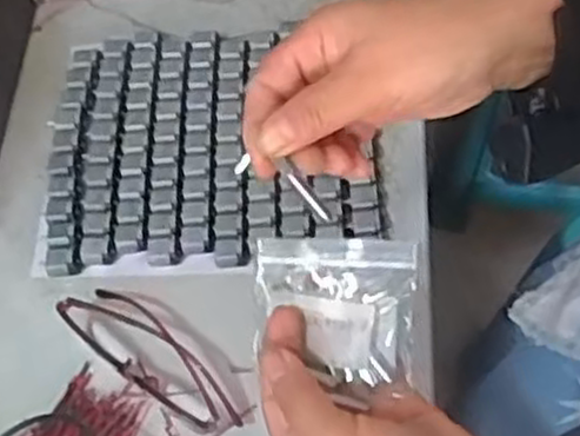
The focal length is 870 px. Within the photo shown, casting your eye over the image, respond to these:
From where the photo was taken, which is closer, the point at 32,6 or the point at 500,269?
the point at 32,6

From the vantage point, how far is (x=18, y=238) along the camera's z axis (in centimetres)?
62.9

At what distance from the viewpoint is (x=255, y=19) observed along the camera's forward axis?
2.358ft

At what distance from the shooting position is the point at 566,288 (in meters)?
0.478

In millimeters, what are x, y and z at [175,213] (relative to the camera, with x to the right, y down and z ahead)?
(-80, -3, 618)

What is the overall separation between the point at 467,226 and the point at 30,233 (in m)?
0.995

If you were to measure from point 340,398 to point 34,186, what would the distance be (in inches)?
13.98

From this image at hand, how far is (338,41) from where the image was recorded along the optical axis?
36.9 cm

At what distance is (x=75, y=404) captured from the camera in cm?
56.4

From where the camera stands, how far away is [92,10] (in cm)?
73.6

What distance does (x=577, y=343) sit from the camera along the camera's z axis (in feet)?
1.432

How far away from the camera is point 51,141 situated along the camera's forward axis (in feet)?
2.185

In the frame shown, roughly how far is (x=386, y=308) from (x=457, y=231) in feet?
3.721

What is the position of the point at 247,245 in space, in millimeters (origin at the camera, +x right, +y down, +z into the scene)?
(-29, 19, 605)

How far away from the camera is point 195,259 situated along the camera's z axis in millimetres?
609

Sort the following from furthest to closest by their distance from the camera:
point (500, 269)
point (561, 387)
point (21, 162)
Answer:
point (500, 269) → point (21, 162) → point (561, 387)

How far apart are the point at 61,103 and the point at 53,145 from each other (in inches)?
1.49

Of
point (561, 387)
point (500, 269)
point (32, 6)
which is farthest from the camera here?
point (500, 269)

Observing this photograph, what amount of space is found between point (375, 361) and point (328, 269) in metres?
0.047

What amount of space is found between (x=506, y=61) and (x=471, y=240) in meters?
1.139

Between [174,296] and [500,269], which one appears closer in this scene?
[174,296]

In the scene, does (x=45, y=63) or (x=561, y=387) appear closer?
(x=561, y=387)

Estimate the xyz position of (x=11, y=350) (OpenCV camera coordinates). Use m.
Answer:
(-0.186, 0.088, 0.588)
